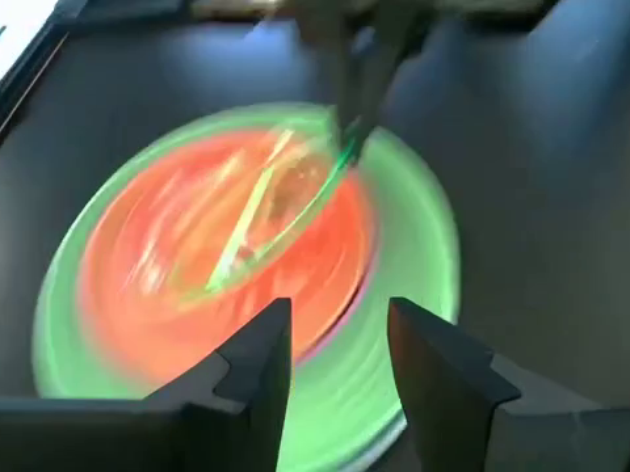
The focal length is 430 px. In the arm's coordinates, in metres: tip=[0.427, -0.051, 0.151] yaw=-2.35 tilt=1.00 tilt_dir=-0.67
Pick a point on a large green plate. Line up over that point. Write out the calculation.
Large green plate: at (343, 408)
Where the gripper would land: (364, 432)
Gap right in the picture ≈ -0.011 m
Gap up in the picture ≈ 0.016 m
Picture right, in the arm's axes = (cos(yaw), sin(yaw)) = (cos(-2.35), sin(-2.35)) = (-0.703, -0.711)
Picture up, in the arm's axes = (-sin(yaw), cos(yaw)) = (0.711, -0.703)
Move = gap right × picture right + gap up × picture up = -0.011 × (-0.703, -0.711) + 0.016 × (0.711, -0.703) = (0.019, -0.003) m
New position = tip + move = (0.427, -0.051) + (0.019, -0.003) = (0.446, -0.054) m
Distance to move = √(0.019² + (-0.003)²) = 0.019 m
Already lined up (within 0.02 m)? 0.019 < 0.02, so yes
